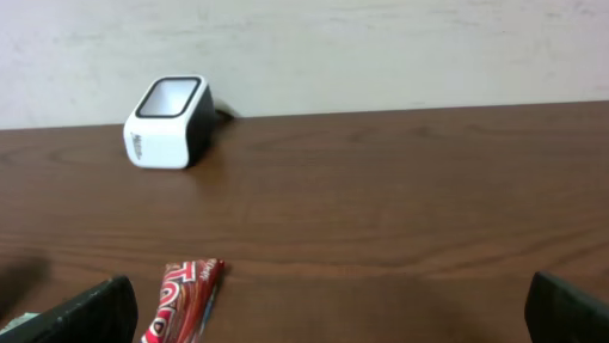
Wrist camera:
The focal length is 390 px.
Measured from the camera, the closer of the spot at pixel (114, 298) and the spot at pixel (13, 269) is the spot at pixel (114, 298).
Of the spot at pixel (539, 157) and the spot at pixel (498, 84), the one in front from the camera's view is the spot at pixel (539, 157).
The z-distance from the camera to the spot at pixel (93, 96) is 64.2 cm.
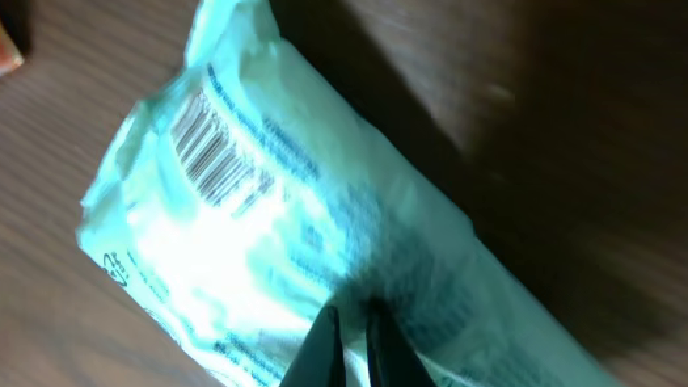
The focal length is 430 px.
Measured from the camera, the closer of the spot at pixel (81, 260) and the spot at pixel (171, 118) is the spot at pixel (171, 118).
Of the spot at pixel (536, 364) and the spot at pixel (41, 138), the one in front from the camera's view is the spot at pixel (536, 364).
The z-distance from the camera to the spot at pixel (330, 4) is 8.6 cm.
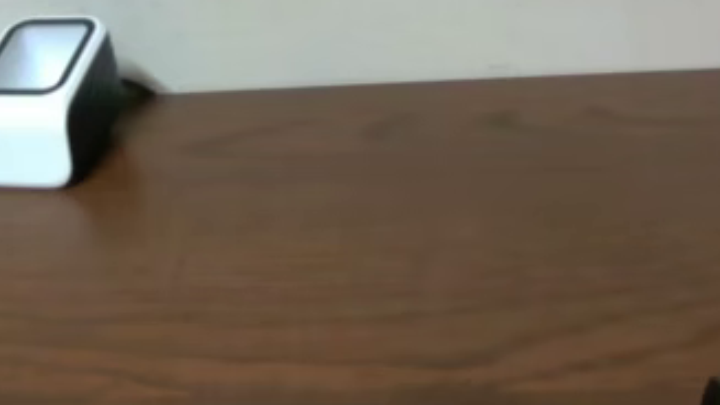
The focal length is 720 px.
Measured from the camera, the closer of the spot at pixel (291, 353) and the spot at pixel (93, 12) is the spot at pixel (291, 353).
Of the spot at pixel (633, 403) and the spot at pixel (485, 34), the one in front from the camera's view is the spot at pixel (633, 403).
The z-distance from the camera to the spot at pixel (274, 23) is 57.9 cm.
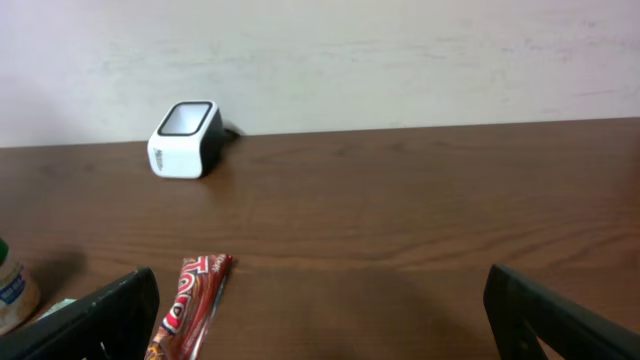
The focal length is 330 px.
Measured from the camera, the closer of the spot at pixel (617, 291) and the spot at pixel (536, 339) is the spot at pixel (536, 339).
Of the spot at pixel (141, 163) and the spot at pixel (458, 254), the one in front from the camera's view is the spot at pixel (458, 254).
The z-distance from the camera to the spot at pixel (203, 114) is 49.9 cm.
